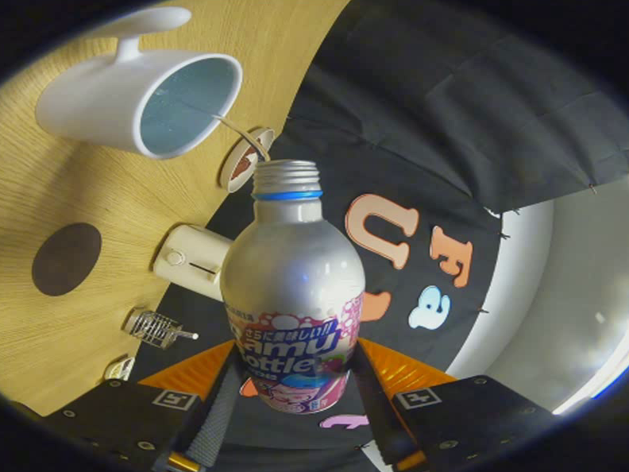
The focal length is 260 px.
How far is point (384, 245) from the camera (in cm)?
84.6
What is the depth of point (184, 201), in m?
0.415
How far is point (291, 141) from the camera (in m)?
0.779
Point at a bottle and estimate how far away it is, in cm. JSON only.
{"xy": [292, 273], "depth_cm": 9.3}
